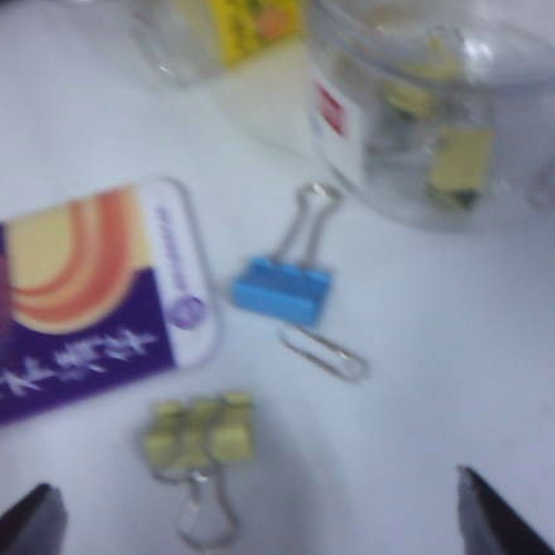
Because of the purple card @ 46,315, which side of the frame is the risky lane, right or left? left
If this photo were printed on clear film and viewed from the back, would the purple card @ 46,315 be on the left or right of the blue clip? right
